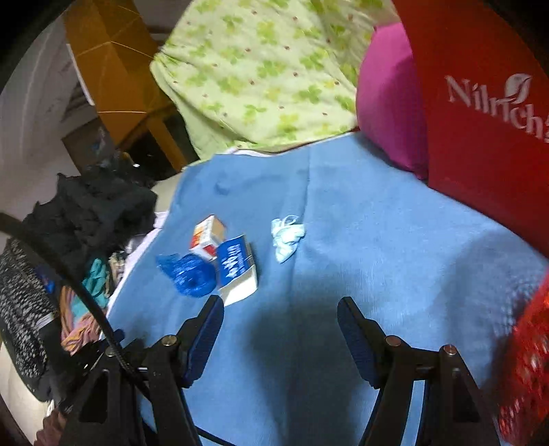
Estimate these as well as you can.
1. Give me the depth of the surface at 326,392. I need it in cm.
15.1 cm.
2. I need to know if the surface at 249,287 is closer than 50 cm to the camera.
Yes.
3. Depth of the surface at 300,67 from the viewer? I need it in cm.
65.7 cm.
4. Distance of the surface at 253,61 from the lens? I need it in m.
0.676 m.
